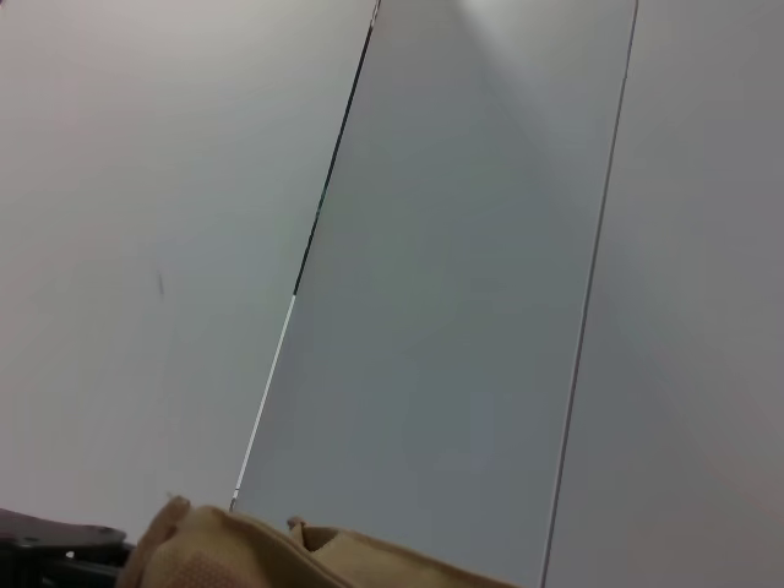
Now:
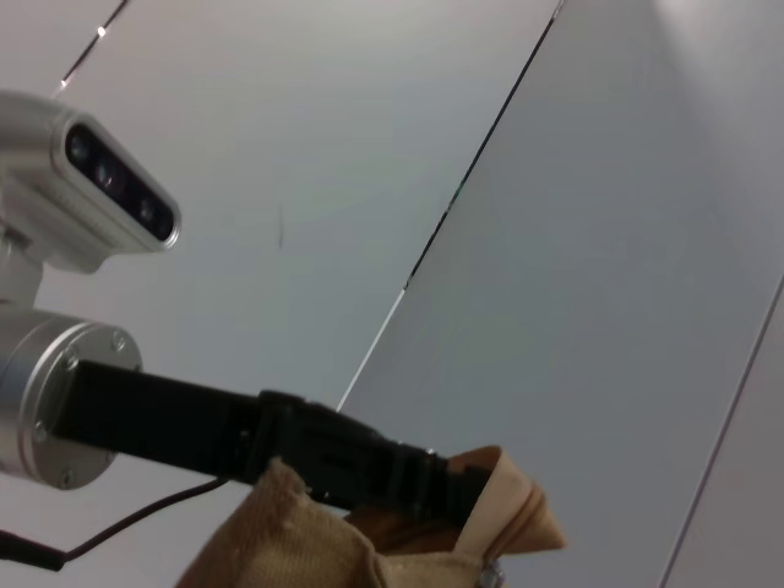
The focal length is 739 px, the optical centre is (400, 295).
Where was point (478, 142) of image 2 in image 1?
[329, 153]
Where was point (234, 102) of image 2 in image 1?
[85, 165]
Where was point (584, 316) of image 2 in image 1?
[452, 291]
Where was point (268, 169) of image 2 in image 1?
[134, 221]
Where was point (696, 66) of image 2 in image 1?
[500, 50]
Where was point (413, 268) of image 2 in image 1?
[296, 281]
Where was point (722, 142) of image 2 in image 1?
[533, 115]
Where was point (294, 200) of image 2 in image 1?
[166, 244]
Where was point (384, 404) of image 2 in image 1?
[296, 413]
